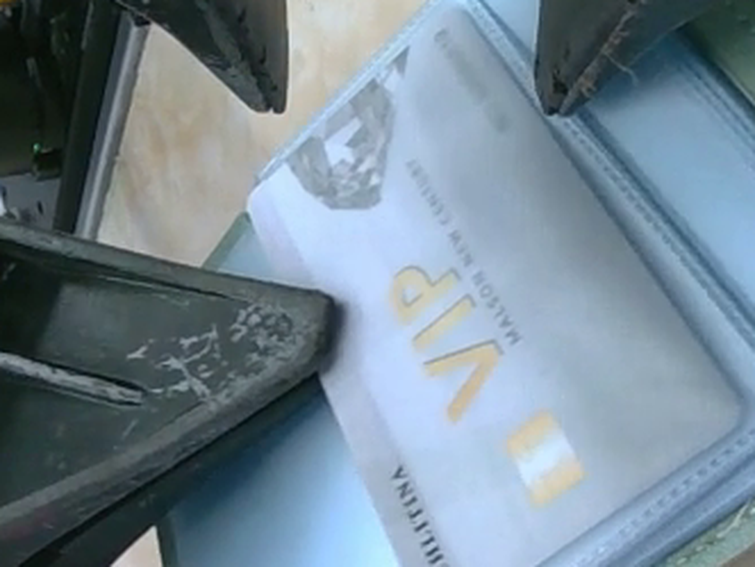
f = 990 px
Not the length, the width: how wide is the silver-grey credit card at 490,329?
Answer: 2.2 inches
